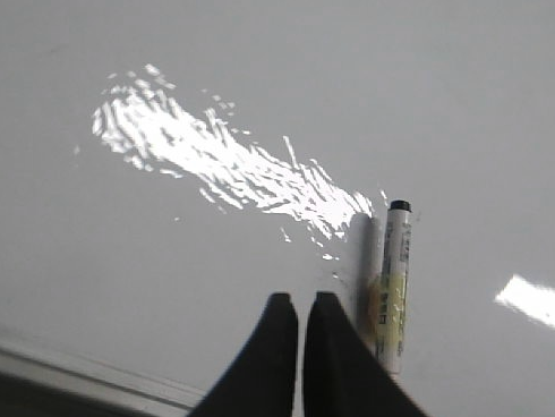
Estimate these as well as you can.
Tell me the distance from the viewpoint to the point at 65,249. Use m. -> 0.279
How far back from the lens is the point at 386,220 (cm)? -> 38.5
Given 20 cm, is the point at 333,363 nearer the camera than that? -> Yep.
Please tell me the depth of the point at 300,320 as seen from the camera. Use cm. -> 9.9
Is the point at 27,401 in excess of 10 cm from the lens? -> Yep.
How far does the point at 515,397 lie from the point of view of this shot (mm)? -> 410
